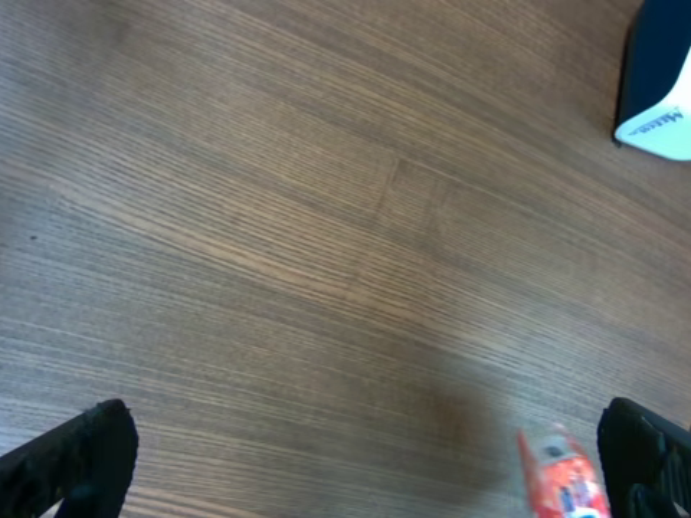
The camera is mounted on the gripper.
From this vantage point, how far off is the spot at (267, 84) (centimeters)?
It's about 26.8 cm away.
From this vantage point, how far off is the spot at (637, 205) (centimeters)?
It's about 34.7 cm away.
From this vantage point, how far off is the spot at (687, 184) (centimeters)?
It's about 36.4 cm away.
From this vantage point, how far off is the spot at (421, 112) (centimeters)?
It's about 29.6 cm away.
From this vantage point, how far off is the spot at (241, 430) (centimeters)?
It's about 25.7 cm away.
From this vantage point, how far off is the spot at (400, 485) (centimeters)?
It's about 28.3 cm away.
